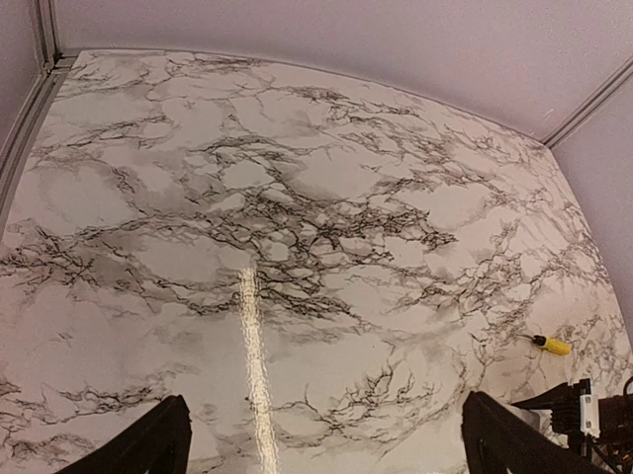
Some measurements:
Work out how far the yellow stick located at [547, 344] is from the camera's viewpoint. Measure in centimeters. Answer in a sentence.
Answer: Relative to the camera, the yellow stick located at [547, 344] sits at a depth of 40.1 cm.
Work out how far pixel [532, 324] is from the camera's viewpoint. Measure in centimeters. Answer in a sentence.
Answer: Relative to the camera, pixel [532, 324] sits at a depth of 42.7 cm.
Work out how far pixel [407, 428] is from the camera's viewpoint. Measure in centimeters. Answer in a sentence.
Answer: Relative to the camera, pixel [407, 428] sits at a depth of 29.4 cm.
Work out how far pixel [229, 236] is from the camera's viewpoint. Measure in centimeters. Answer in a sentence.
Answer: Relative to the camera, pixel [229, 236] sits at a depth of 32.3 cm.
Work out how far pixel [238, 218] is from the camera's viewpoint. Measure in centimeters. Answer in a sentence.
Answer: Relative to the camera, pixel [238, 218] sits at a depth of 33.5 cm.
